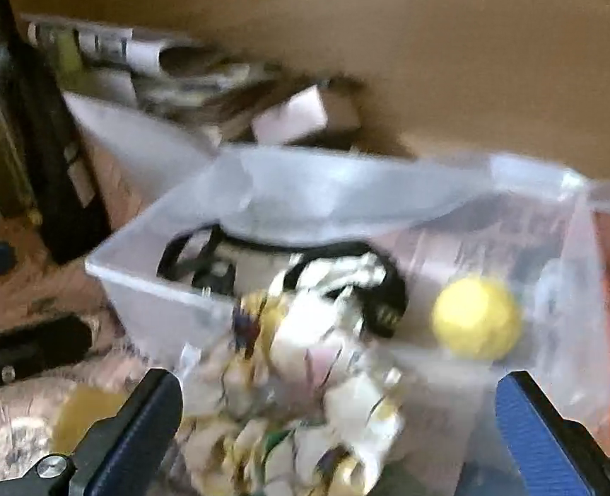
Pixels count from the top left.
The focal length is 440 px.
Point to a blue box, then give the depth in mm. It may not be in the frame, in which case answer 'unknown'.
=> unknown
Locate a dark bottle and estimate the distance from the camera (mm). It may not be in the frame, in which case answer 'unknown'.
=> (31, 113), 310 millimetres
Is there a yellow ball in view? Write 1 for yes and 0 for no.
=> 1
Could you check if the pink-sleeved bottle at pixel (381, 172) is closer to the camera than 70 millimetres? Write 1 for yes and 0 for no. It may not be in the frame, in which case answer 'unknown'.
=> unknown
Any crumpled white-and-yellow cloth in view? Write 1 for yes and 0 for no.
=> 1
